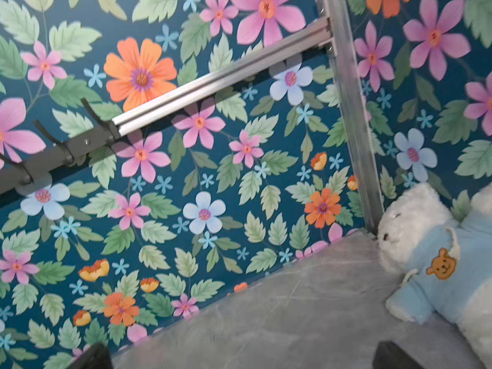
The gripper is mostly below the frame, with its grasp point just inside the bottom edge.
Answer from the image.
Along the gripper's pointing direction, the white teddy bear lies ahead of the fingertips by 8 inches.
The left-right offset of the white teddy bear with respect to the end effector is 11 inches right.
